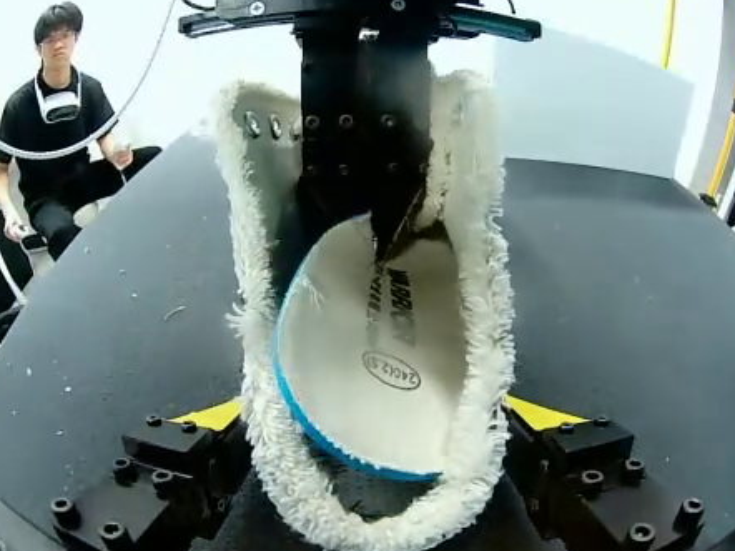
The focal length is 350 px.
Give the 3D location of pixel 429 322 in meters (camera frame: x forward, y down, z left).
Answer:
(0.106, 0.014, -0.019)

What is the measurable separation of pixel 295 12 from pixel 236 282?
136mm

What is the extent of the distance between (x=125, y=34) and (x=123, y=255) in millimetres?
1708

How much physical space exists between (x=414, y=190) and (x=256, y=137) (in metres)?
0.060

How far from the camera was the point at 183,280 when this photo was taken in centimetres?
18.4

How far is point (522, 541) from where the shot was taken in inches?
3.18

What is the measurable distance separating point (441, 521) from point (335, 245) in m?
0.089

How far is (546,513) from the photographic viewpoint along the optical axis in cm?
6.2

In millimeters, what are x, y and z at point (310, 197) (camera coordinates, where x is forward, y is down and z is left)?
(129, -29, 22)

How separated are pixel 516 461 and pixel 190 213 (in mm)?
261

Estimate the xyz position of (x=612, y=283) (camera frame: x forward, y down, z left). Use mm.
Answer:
(173, 5, -146)

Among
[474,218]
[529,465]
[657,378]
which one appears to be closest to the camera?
[529,465]

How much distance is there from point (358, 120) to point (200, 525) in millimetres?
133

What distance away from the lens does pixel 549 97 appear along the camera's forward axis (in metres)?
0.274

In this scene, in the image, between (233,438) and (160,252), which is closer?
(233,438)

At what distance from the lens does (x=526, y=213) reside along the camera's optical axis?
233 millimetres

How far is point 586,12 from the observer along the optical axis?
2.285ft

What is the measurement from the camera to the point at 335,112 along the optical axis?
11.5cm

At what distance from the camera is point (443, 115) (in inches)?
4.43

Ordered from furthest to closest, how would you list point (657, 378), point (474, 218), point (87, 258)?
point (87, 258) > point (657, 378) > point (474, 218)

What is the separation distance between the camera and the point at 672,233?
0.218 m

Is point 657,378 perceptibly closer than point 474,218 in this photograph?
No
